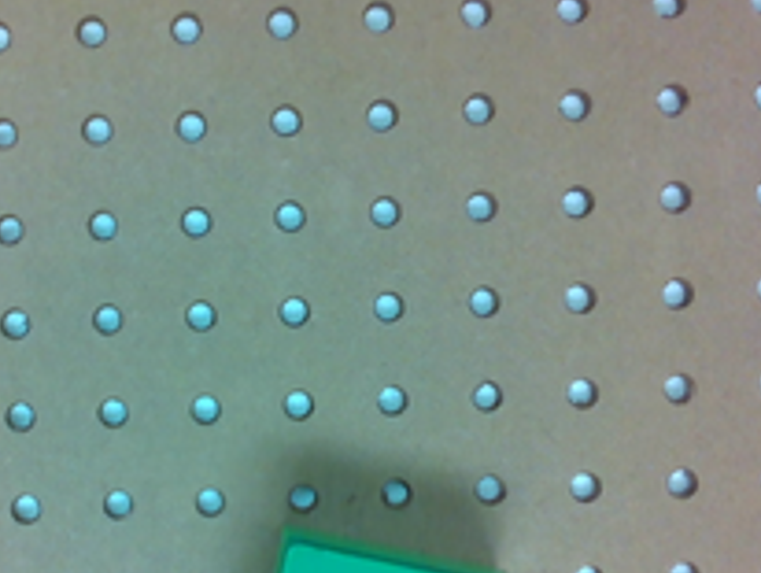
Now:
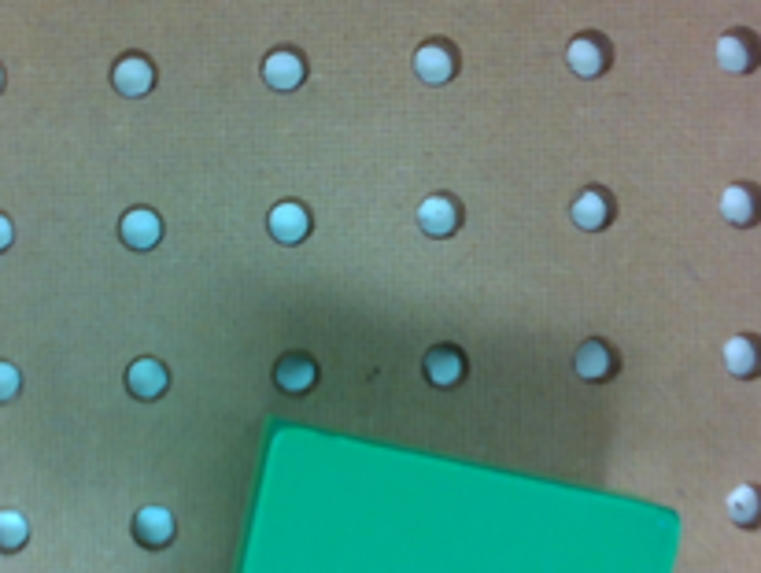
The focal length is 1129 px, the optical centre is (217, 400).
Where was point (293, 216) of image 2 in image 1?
[301, 399]
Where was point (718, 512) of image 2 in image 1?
out of view
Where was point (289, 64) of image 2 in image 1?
[298, 307]
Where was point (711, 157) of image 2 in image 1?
[561, 364]
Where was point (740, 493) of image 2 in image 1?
[584, 571]
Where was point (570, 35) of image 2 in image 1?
[472, 289]
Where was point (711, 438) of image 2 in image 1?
[563, 538]
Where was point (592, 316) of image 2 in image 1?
[488, 462]
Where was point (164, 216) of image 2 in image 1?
[220, 401]
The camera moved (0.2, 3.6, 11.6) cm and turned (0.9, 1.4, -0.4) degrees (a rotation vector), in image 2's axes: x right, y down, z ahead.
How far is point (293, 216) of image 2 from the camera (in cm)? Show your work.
In image 1: (301, 399)
Lens distortion: small
Corrected for the turn = (301, 399) rotated by (-0.9, -1.4, 0.4) degrees = (273, 417)
Shift in y = 417 - 216 = 201 px
Pixels from centre = 417 - 400 = 17 px
Depth = (focal length × move down - pixels from centre × move ahead) / shift = (1129 × 3.6 - 17 × 11.6) / 201 = (4064.4 - 197.2) / 201 = 3867.2 / 201 = 19.2 cm
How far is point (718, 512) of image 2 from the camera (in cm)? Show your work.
In image 1: out of view, so can't triangulate
Depth by eye ≈ 19.3 cm
